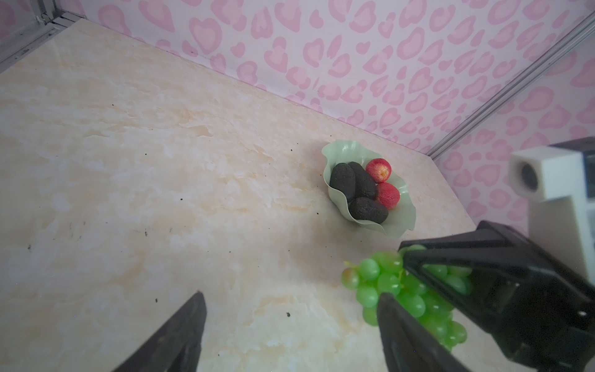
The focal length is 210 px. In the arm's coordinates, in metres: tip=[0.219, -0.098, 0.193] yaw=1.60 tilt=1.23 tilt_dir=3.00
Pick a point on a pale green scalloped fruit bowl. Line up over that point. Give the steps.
Pale green scalloped fruit bowl: pixel (341, 149)
Going straight down, the gripper lands at: (212, 351)
Error right in the image ≈ 0.193 m
Error up in the image ≈ 0.343 m
Image right, in the arm's axes = (cos(yaw), sin(yaw)) = (cos(1.60), sin(1.60)) = (-0.029, 1.000)
Image up, in the arm's axes = (-sin(yaw), cos(yaw)) = (-1.000, -0.029)
Move = error right × image right + error up × image up = 0.193 × (-0.029, 1.000) + 0.343 × (-1.000, -0.029) = (-0.349, 0.183) m
Target = tip + move = (0.219, -0.098) + (-0.349, 0.183) = (-0.130, 0.085) m
Length of the move = √((-0.349)² + 0.183²) = 0.394 m
Lined up before the move (within 0.02 m)? 0.394 ≥ 0.02, so no
